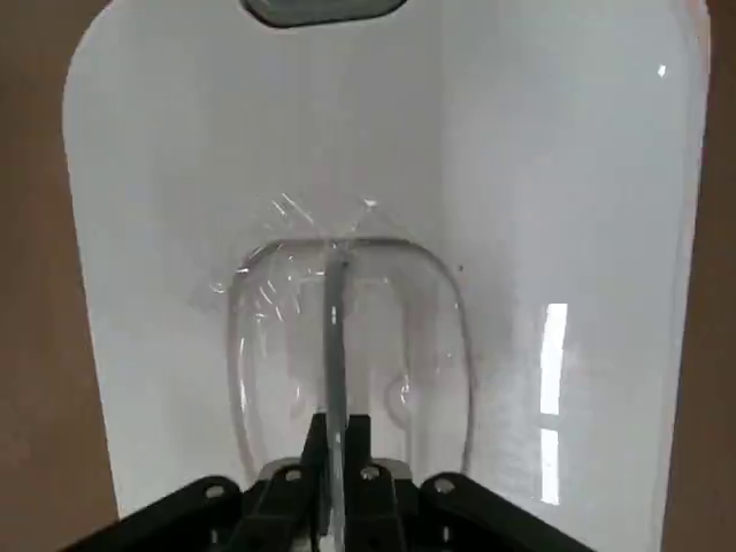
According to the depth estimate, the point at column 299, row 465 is 5 inches from the camera.
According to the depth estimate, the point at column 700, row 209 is 6 inches from the camera.
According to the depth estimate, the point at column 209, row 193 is 7 inches from the camera.
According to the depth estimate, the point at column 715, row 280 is 6 inches from the camera.
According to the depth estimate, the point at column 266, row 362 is 8 inches from the camera.
